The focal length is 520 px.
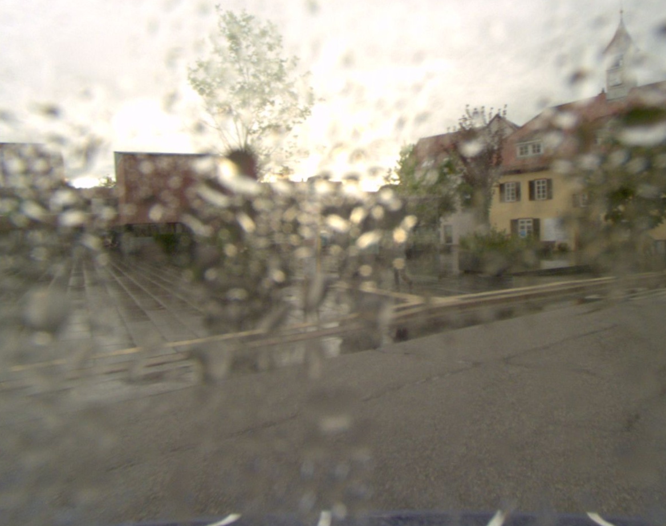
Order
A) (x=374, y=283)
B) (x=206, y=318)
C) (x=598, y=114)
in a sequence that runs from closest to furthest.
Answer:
(x=206, y=318) → (x=374, y=283) → (x=598, y=114)

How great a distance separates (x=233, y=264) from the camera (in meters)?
12.9

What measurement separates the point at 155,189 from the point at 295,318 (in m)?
43.2

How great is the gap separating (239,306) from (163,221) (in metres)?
41.7

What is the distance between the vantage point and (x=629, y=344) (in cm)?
890

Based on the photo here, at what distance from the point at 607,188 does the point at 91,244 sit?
173 ft

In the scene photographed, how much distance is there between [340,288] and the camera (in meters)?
16.3

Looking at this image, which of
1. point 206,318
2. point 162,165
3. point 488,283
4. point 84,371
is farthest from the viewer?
point 162,165

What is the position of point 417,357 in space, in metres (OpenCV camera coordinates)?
(1.34, 1.50, 8.30)

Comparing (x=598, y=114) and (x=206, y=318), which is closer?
(x=206, y=318)

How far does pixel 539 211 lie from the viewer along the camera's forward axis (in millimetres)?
40436

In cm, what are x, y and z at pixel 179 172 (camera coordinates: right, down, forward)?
(-1535, -899, 5128)

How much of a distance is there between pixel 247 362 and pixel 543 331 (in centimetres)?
609

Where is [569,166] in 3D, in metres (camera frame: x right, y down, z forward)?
(17.20, -7.05, 37.89)

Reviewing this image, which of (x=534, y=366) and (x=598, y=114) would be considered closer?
(x=534, y=366)

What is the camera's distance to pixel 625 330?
10.2 metres

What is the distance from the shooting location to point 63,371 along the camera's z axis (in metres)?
7.13

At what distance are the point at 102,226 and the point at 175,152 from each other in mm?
12422

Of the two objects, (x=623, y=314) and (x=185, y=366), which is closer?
(x=185, y=366)

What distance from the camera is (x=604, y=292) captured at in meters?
17.1

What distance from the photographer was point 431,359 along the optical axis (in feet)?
26.4

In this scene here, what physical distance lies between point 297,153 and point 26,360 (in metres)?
8.01

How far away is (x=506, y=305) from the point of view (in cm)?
1358
